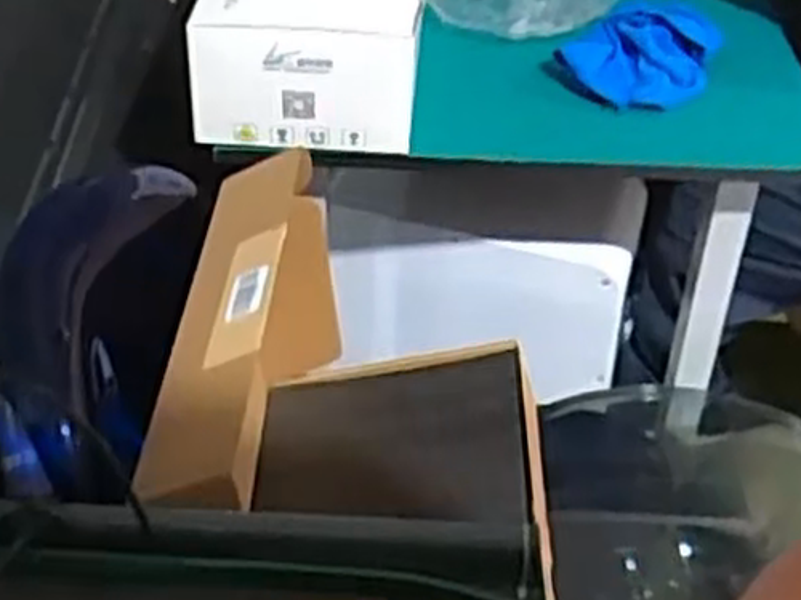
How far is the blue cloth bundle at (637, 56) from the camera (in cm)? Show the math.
Edges: (555, 51), (713, 57)
Real size ≈ 16.4 cm
Size in pixels = √((713 - 555)² + (57 - 51)²) = 158 px
Focal length ≈ 1150 px
Depth = focal length · real size / size in pixels = 1150 · 16.4 / 158 = 119.4 cm
